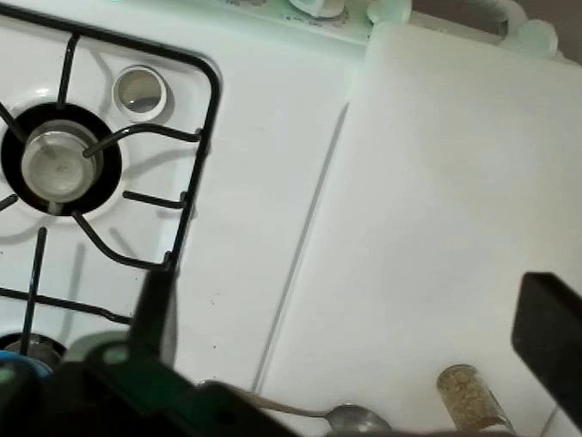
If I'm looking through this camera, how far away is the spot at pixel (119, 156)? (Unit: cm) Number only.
52.7
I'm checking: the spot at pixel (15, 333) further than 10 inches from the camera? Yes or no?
yes
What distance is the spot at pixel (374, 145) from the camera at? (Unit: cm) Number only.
52.6
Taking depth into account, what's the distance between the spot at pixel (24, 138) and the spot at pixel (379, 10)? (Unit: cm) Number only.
30.5
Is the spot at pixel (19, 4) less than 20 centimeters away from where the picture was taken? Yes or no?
no
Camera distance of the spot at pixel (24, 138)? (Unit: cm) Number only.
49.6
